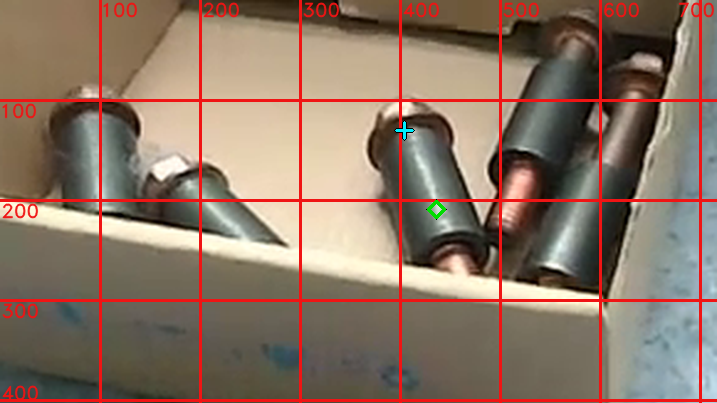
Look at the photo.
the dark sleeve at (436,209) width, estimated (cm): 1.8
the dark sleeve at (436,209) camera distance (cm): 24.1
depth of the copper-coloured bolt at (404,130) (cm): 25.6
